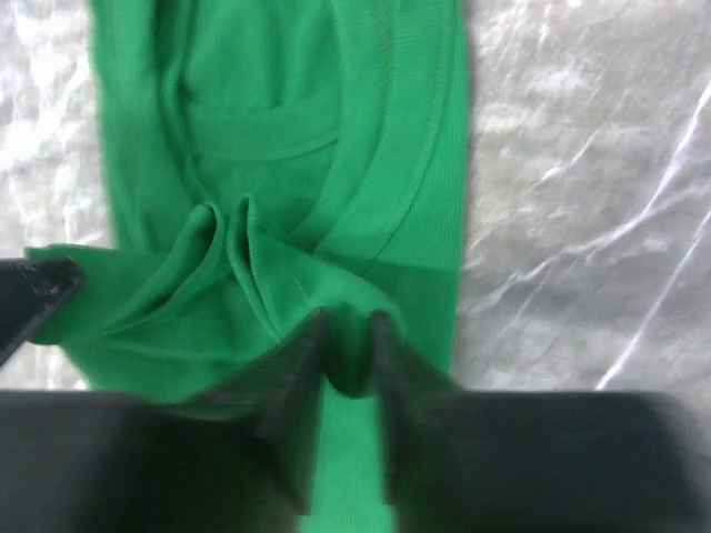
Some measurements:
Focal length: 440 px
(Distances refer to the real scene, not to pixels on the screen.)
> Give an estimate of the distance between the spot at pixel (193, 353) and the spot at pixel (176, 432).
18.0 cm or so.
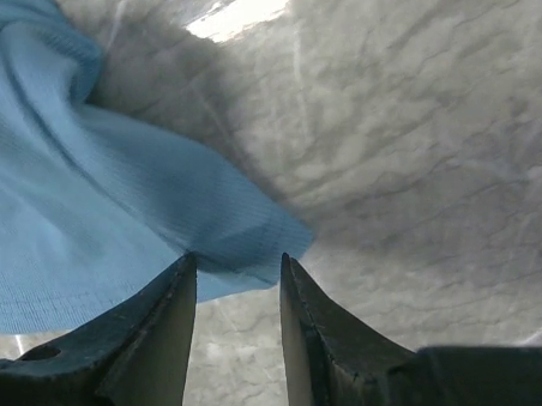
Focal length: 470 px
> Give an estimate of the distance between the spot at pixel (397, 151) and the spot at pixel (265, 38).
5.2 cm or so.
